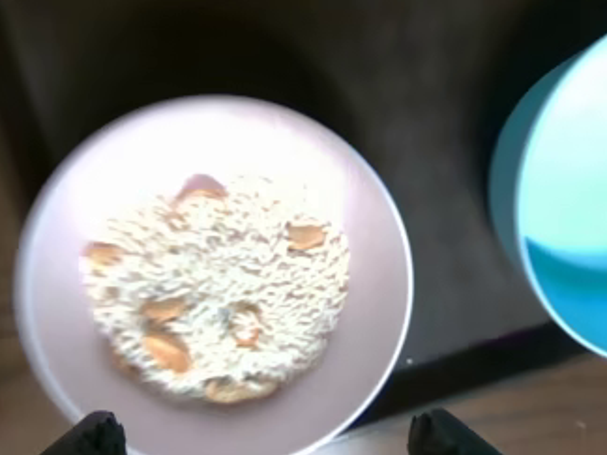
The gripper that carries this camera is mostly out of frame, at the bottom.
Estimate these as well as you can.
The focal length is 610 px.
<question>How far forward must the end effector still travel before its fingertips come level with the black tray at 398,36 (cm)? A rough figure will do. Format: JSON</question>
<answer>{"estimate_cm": 16}</answer>
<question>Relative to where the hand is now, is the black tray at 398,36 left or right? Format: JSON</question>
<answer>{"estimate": "right"}</answer>
